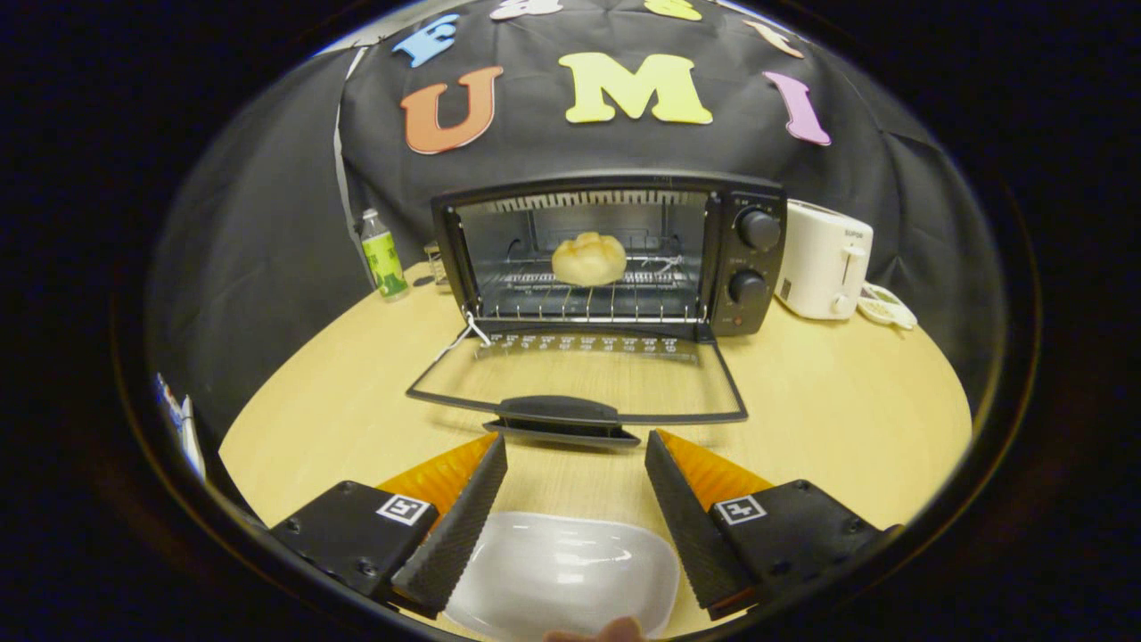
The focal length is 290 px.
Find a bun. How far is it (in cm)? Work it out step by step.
Position in the image: (588, 261)
Opposite edges: (552, 259), (626, 259)
Span in pixels = 626 − 552 = 74 px
True span ≈ 7.4 cm
Distance from the camera = focal length × true span / span in pixels = 290 × 7.4 / 74 = 29.0 cm
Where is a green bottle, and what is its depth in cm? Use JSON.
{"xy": [378, 243], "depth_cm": 40.3}
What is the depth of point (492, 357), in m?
0.30
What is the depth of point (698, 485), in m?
0.09
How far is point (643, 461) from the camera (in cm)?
17.6
